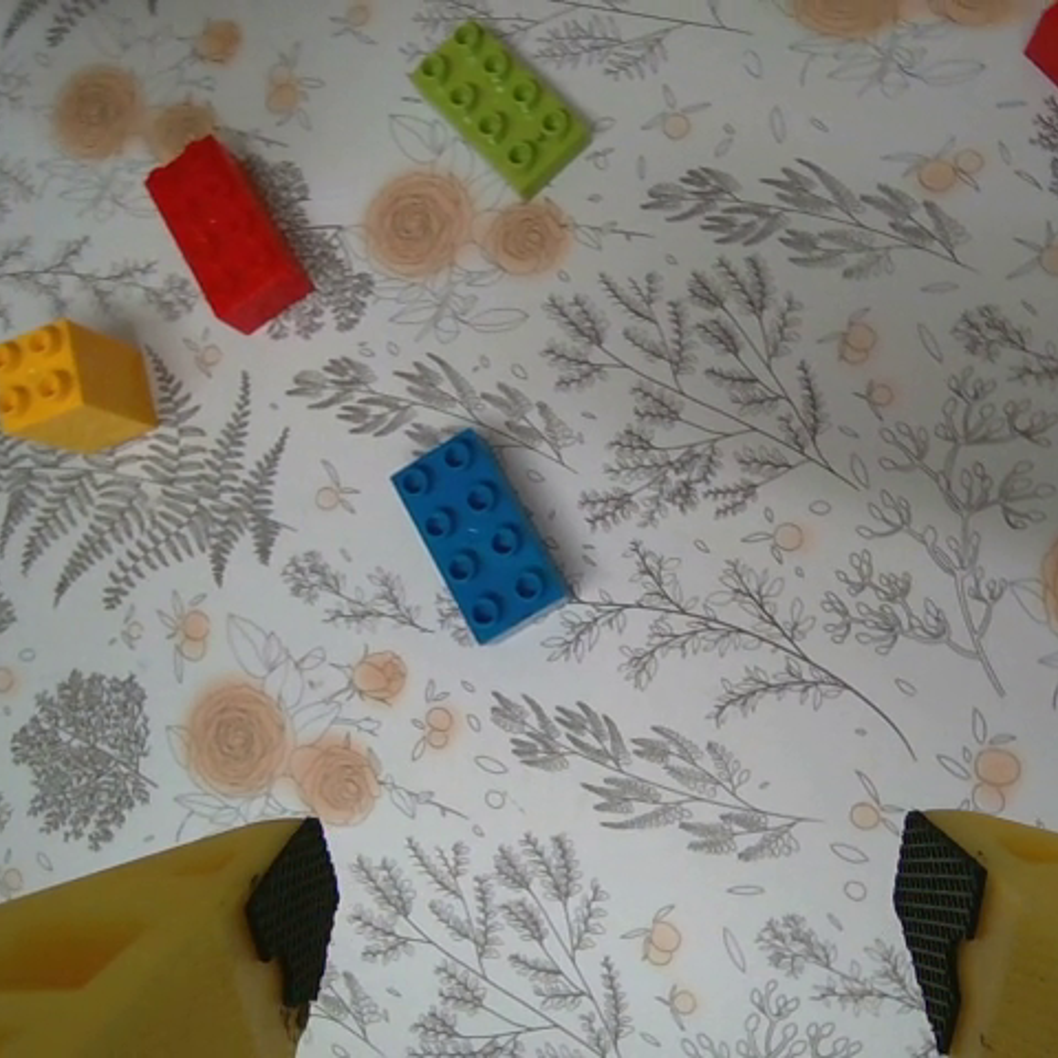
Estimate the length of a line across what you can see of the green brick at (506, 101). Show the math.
Actual size ≈ 3.3 cm
Edges: (467, 141), (534, 74)
Apparent size = √((534 − 467)² + (141 − 74)²) = 95 px
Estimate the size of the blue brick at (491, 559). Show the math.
Actual size ≈ 6.4 cm
Edges: (433, 450), (526, 623)
Apparent size = √((526 − 433)² + (623 − 450)²) = 196 px
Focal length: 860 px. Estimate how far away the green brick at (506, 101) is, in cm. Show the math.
Depth = focal length × actual size / apparent size = 860 × 3.3 / 95 = 29.9 cm
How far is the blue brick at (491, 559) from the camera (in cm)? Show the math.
Depth = focal length × actual size / apparent size = 860 × 6.4 / 196 = 28.1 cm
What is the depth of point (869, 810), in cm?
26.5
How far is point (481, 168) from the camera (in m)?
0.309
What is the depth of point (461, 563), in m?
0.274
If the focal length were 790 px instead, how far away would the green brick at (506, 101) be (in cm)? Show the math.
Depth = focal length × actual size / apparent size = 790 × 3.3 / 95 = 27.4 cm
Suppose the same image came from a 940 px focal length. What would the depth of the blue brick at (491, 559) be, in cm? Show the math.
Depth = focal length × actual size / apparent size = 940 × 6.4 / 196 = 30.7 cm
